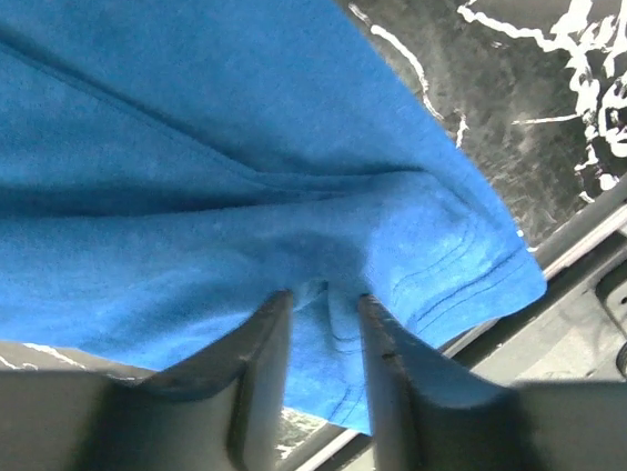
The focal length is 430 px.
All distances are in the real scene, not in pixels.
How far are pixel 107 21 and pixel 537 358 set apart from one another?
0.893 feet

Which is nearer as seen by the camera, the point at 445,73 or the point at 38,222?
the point at 38,222

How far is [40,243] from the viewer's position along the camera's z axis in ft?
0.416

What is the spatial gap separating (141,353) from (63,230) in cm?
6.4

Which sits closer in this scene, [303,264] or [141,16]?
[141,16]

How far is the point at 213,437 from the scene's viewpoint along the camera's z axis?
64 mm

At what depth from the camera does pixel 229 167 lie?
0.457 feet

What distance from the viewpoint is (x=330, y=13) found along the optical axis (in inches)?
5.23

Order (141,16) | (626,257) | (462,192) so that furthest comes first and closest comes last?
(626,257), (462,192), (141,16)

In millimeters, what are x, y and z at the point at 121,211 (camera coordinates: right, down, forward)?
(-60, -7, 137)

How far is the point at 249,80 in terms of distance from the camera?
0.440 feet

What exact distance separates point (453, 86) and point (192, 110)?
94 mm

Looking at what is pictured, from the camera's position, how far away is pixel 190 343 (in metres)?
0.167

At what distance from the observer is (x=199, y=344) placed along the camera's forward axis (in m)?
0.169

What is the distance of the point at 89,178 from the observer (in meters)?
0.130

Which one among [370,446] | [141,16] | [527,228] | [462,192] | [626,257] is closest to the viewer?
[141,16]

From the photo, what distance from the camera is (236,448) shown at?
0.263ft

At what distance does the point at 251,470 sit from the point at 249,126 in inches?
3.91

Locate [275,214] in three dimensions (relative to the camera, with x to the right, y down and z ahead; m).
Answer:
(-0.012, -0.007, 0.141)

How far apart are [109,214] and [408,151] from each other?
0.105 m

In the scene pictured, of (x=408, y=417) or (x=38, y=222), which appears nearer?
(x=408, y=417)

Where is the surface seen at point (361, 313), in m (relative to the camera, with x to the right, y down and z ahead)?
(0.016, 0.026, 0.141)
